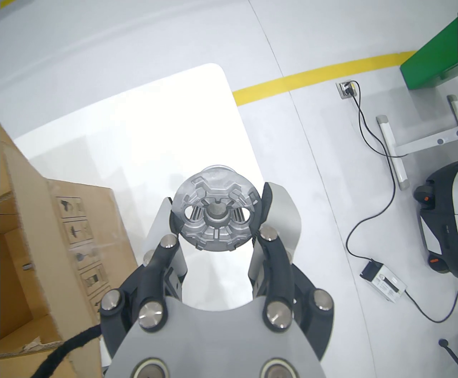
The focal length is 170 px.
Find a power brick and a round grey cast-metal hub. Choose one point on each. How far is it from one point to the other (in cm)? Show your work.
Power brick: pixel (385, 281), depth ~ 88.4 cm
Round grey cast-metal hub: pixel (217, 215), depth ~ 11.4 cm
Gap in the image plane ~ 102.1 cm
Depth gap = 88.4 - 11.4 = 77.0 cm
Total distance = sqrt(gap in the image plane**2 + depth gap**2) = sqrt(102.1**2 + 77.0**2) = 127.9 cm
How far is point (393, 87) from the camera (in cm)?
105.4
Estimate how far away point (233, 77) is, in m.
1.023
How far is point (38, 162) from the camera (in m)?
0.380
